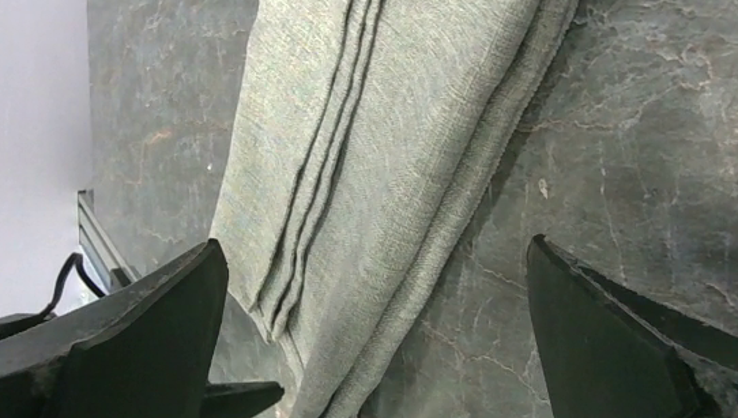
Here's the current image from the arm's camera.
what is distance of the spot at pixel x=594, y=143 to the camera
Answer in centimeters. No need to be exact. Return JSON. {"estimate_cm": 16}
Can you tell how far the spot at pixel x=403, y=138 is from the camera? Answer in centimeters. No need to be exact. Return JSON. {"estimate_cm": 20}
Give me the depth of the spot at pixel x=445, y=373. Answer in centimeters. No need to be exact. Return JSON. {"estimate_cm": 22}
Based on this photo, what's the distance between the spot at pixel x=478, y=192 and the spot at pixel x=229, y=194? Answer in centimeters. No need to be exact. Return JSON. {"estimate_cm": 18}
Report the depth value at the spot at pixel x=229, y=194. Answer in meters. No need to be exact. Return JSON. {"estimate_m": 0.33}
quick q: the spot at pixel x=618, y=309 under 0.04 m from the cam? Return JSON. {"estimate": false}
